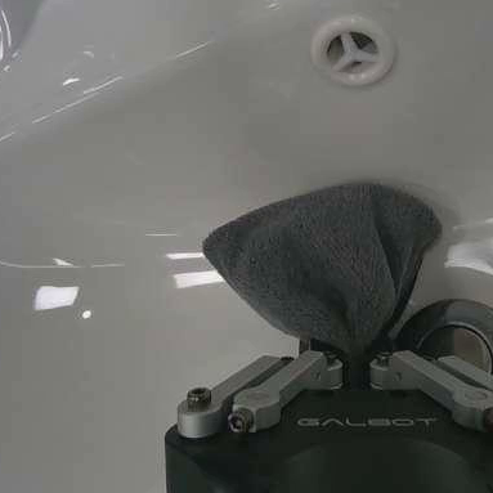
[request] Estimate the drain at <352, 49>'s real width, not how big it looks in the image.
[reply] I'd put it at 0.030 m.
[request] Report the depth value at the drain at <352, 49>.
[reply] Somewhere near 0.179 m.
